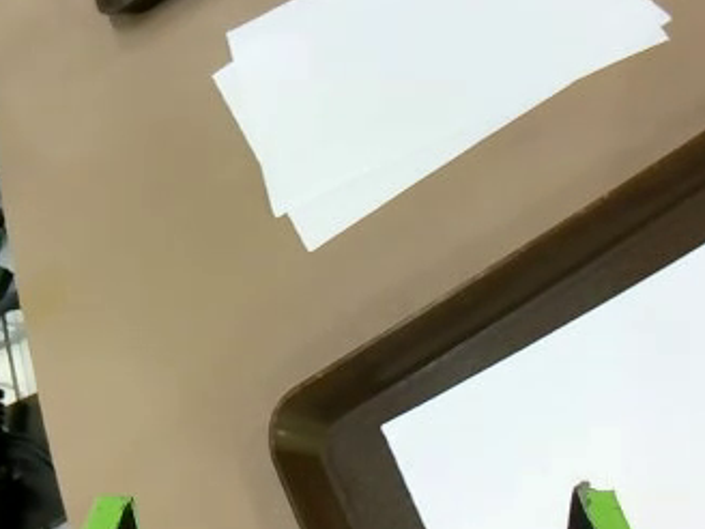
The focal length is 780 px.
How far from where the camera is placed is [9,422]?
0.724 m

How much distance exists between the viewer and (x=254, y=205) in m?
0.543

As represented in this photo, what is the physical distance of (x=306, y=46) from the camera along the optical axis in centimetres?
60.0

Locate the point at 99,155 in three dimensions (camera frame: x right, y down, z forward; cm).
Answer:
(-21.6, -9.3, 63.7)

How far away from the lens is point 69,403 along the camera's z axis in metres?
0.527

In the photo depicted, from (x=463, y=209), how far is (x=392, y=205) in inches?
1.89

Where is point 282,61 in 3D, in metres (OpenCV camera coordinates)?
(-0.055, -0.161, 0.601)

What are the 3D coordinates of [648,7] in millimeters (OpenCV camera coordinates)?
(207, -180, 498)

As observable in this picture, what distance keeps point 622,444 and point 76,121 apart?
0.541 meters

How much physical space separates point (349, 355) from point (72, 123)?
0.398m

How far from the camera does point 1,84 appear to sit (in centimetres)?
76.0

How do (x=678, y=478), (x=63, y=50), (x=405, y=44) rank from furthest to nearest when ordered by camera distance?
(x=63, y=50) > (x=405, y=44) > (x=678, y=478)

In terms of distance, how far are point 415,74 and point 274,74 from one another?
0.121m

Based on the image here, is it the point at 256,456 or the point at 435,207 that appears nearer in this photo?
the point at 256,456

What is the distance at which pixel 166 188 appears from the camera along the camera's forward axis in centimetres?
58.6

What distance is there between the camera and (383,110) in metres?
0.539

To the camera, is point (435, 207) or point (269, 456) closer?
point (269, 456)

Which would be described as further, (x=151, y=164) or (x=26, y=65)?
(x=26, y=65)

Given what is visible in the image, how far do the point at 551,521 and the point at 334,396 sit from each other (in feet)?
0.455

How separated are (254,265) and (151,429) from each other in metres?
0.129

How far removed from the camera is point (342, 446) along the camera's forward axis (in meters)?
0.429

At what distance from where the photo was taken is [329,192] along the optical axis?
52.3 cm

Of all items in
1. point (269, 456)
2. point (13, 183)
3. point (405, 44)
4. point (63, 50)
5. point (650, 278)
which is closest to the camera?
point (650, 278)
